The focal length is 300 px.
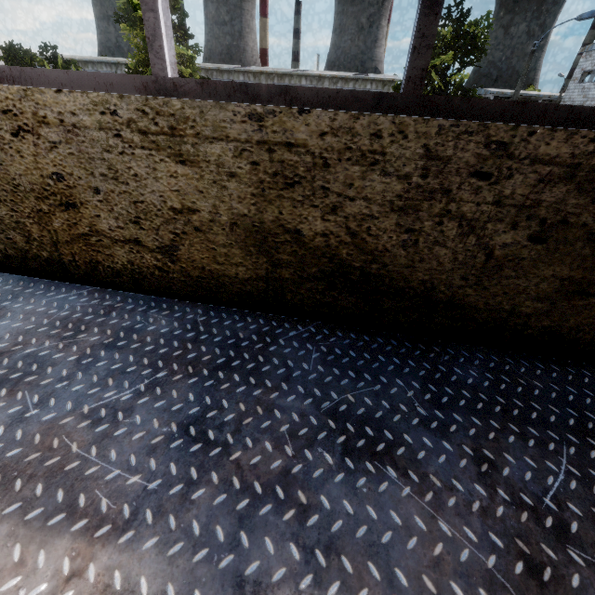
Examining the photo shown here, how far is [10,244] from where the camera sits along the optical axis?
5.25 ft

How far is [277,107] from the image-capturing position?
1047mm

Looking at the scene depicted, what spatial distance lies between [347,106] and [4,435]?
1582mm

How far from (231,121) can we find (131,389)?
3.49 ft

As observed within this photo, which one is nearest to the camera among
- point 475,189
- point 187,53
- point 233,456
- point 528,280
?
point 233,456

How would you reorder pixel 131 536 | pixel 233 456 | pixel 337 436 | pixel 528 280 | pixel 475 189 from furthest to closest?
pixel 528 280, pixel 475 189, pixel 337 436, pixel 233 456, pixel 131 536

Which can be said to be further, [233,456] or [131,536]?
[233,456]

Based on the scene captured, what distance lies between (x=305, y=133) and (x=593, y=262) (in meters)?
1.20

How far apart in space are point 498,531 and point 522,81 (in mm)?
25113

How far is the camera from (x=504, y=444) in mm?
1021

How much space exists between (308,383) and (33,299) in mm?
1483

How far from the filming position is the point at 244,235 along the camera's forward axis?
1.34m

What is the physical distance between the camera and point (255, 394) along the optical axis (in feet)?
3.70

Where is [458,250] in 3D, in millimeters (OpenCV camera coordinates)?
(655, -191, 1209)

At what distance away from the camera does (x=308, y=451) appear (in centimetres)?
96

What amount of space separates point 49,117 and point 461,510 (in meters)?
2.01

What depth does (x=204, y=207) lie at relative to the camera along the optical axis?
4.25 feet

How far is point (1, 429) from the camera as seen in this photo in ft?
3.14

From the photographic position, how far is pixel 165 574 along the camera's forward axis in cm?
70

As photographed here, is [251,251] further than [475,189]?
Yes

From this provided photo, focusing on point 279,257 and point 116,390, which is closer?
point 116,390

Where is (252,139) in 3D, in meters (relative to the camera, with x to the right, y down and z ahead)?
(-0.17, -0.59, 1.12)

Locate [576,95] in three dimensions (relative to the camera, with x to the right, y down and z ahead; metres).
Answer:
(27.86, -20.17, 29.67)
